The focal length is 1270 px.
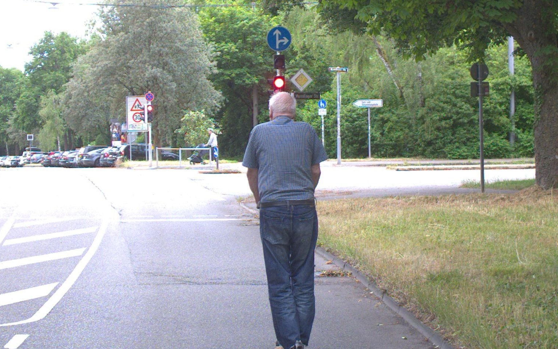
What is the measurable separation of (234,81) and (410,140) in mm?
19802

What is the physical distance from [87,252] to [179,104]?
50.7 m

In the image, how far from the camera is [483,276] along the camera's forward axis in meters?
12.1

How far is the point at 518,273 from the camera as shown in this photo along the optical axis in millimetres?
12068

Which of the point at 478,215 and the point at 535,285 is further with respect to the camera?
the point at 478,215

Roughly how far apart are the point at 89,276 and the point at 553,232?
5.76 meters

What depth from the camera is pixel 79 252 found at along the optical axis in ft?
60.0

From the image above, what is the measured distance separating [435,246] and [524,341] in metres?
6.41

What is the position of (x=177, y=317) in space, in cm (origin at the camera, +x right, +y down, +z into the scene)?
(-91, 127, 1132)

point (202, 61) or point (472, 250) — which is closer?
point (472, 250)

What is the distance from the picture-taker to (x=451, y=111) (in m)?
60.7

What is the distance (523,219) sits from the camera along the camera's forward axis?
715 inches

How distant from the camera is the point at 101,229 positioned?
23256 millimetres

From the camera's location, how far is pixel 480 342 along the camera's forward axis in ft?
29.0

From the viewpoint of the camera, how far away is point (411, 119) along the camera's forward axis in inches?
2440

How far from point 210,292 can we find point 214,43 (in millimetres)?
57458

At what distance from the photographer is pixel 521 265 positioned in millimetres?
12877

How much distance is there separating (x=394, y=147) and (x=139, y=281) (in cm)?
4851

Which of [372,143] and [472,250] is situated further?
[372,143]

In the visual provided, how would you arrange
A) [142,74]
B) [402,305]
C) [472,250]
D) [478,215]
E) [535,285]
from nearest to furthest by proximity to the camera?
[535,285]
[402,305]
[472,250]
[478,215]
[142,74]

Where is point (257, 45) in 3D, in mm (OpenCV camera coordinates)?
(-1324, -7990, 79046)

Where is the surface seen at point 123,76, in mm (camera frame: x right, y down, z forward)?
(-8653, -5400, 70146)

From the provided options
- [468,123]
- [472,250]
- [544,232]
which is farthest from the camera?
[468,123]
